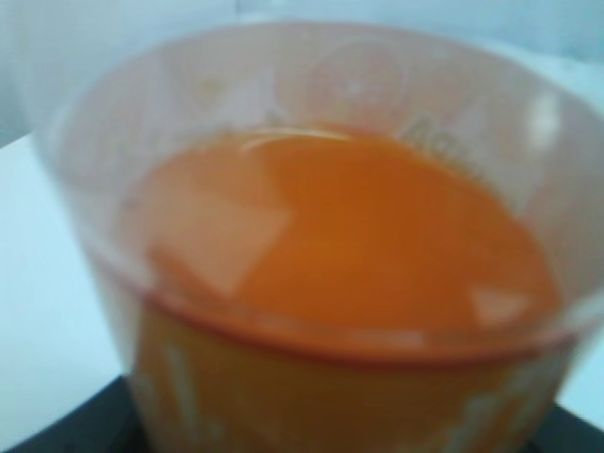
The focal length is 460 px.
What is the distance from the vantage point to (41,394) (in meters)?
0.196

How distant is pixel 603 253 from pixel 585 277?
24 millimetres

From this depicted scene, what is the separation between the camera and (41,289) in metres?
0.243

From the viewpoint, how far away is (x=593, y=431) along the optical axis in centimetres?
7.0

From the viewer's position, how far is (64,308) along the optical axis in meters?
0.232

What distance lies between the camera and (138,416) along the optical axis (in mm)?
76

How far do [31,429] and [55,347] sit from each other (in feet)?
0.130

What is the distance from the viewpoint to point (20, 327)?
225mm

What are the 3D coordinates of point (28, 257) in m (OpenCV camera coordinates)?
(-0.153, 0.026, 0.263)

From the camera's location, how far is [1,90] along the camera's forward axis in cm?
35.2

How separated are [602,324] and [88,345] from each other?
0.241m

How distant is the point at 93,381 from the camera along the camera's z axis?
0.198m

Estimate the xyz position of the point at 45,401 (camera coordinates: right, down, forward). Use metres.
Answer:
(-0.105, 0.078, 0.193)

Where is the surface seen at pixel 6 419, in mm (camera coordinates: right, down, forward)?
(-119, 84, 188)

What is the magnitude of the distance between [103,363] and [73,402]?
0.062ft

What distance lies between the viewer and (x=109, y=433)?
0.071 meters
